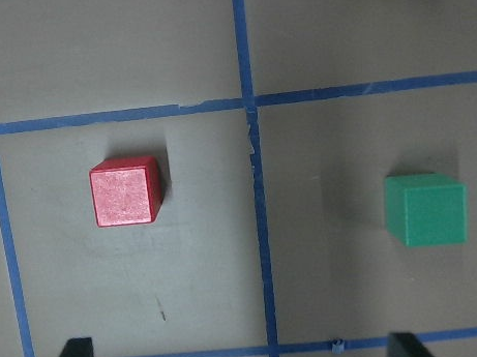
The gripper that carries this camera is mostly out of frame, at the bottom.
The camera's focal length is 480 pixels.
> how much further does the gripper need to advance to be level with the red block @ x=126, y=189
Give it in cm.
23.4
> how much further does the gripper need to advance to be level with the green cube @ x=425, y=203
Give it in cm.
23.0
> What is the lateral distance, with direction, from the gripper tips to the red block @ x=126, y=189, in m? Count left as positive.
+0.073
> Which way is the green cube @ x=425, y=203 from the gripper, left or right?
right
